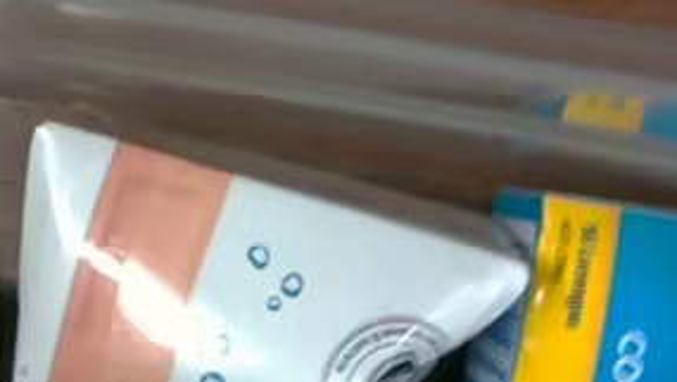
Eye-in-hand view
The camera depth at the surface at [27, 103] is 16.3 cm.
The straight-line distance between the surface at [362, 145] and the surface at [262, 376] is 6.8 cm.
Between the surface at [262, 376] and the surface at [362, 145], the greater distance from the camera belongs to the surface at [362, 145].
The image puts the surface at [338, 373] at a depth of 11.3 cm.
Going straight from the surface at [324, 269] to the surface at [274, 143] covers 5.9 cm.
